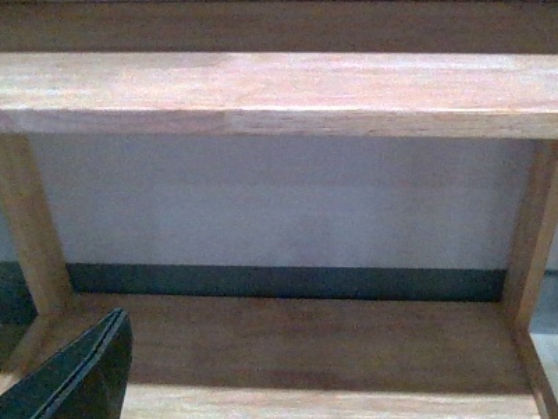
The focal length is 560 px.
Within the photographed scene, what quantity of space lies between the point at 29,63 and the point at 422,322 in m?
0.543

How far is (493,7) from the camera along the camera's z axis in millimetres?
490

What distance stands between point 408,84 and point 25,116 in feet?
0.728

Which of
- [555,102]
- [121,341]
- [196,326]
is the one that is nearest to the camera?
[121,341]

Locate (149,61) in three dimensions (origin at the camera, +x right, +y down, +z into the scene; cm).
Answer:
(-8.8, -10.1, 38.3)

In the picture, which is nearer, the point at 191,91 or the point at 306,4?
the point at 191,91

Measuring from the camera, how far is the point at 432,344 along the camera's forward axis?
68.5cm

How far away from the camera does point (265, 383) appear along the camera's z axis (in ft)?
2.140

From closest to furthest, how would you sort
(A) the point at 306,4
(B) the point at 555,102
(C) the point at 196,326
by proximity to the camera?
(B) the point at 555,102 < (A) the point at 306,4 < (C) the point at 196,326

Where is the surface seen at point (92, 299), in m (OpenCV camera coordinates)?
(-0.255, 0.124, 0.774)

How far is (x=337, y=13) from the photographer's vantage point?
19.15 inches

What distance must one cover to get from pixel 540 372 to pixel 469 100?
0.457 meters

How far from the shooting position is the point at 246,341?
0.705 m

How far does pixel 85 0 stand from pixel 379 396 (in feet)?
1.720

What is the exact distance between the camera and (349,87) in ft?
1.070

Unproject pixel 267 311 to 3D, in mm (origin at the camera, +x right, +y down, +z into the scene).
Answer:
(-14, 136, 745)

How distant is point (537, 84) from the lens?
323 mm

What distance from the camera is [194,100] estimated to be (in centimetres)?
31.7

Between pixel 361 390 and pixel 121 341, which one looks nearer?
pixel 121 341

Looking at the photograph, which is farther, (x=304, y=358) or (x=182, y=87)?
(x=304, y=358)

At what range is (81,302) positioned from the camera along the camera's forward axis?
0.772 m

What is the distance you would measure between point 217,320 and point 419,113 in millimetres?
507

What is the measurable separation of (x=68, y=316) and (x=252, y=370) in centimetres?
26.6
